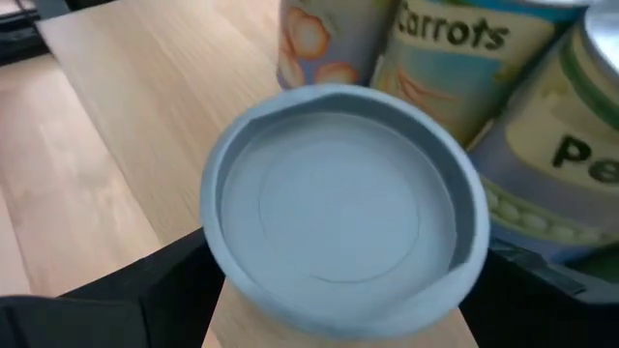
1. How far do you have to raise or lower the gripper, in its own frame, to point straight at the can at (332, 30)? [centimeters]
6.9 centimeters up
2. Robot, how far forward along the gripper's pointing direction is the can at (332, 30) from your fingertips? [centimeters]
roughly 7.4 centimeters
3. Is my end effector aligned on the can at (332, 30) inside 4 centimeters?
nope
